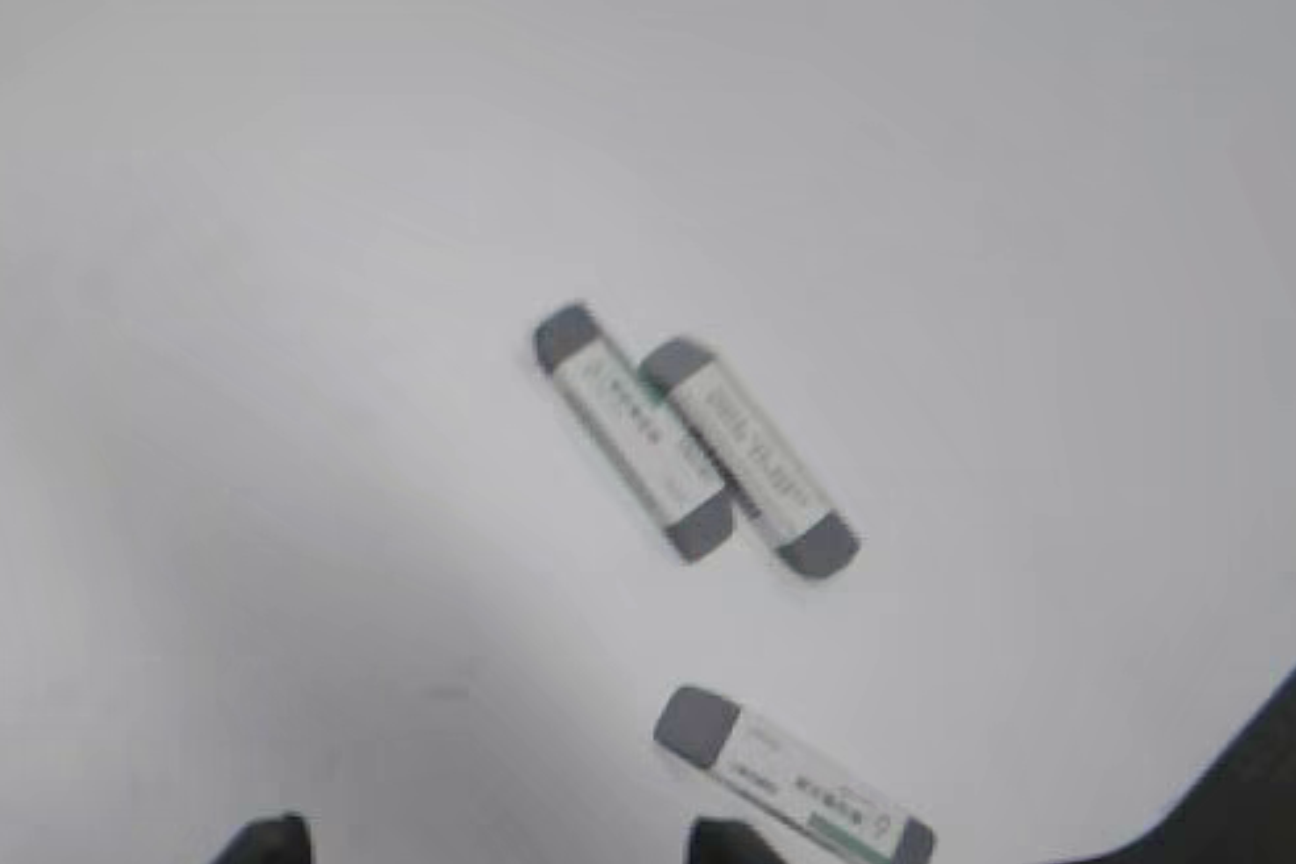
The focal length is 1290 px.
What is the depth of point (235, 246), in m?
0.292
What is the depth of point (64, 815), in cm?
25.9
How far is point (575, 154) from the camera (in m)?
0.316
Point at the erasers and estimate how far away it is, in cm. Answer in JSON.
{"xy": [633, 430], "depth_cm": 29.5}
